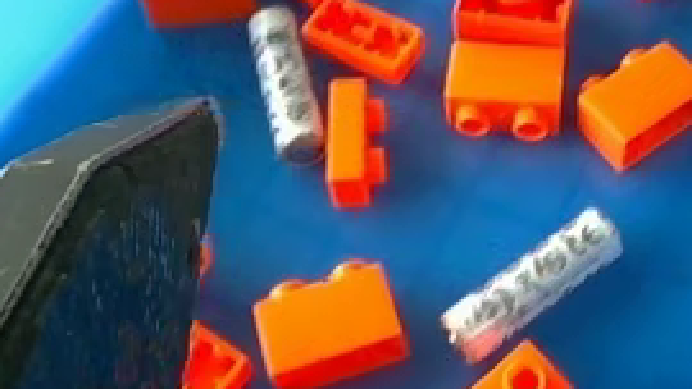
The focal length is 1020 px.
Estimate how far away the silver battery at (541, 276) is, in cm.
22.4
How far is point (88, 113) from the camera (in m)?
0.268
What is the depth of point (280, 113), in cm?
25.5
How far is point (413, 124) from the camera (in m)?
0.262
